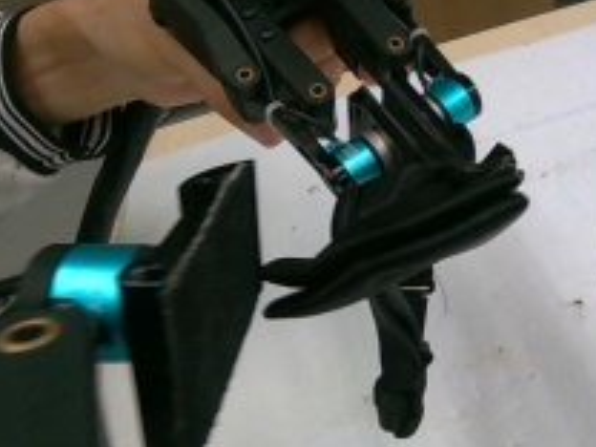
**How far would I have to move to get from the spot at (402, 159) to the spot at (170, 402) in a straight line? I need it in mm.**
About 112 mm

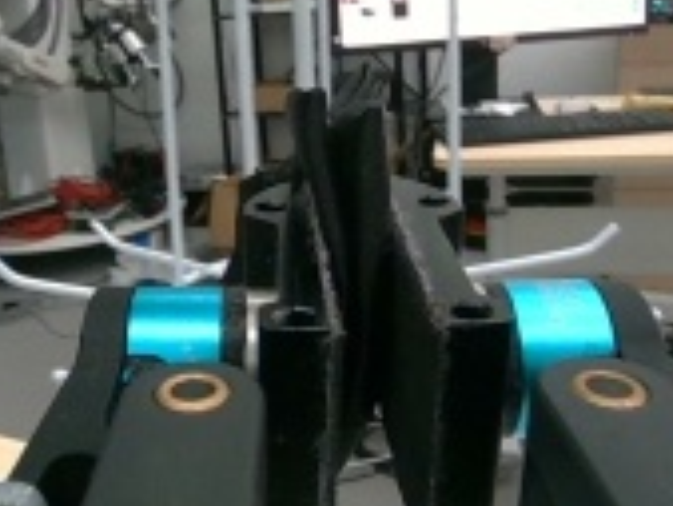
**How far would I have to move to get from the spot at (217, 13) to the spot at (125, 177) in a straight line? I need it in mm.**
About 723 mm

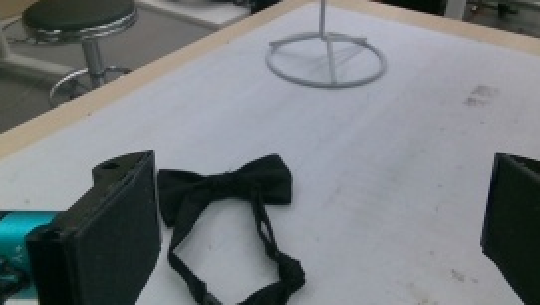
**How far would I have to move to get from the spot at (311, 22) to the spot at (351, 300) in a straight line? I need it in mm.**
About 434 mm

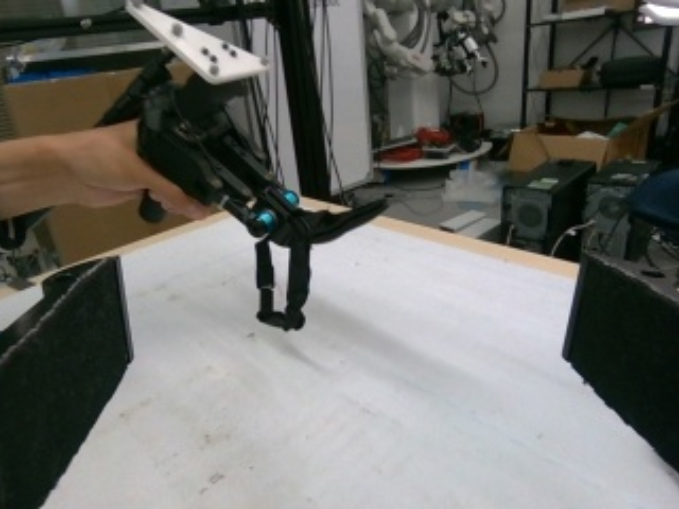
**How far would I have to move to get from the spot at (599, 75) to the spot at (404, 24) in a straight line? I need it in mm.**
About 1122 mm

